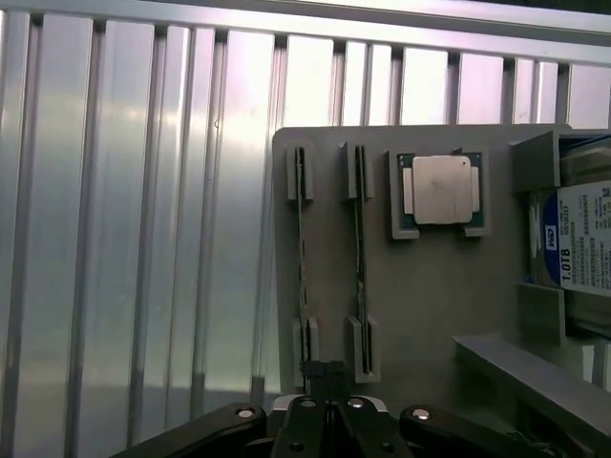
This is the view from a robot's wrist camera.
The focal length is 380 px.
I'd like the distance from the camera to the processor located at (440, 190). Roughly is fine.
Somewhere near 234 millimeters.
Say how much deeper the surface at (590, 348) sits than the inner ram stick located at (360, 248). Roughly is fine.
Looks like 35 millimeters.
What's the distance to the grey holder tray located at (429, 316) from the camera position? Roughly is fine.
Maybe 246 millimeters.
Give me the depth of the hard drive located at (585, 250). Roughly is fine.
Somewhere near 201 millimeters.
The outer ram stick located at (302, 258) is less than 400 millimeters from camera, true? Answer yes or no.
yes
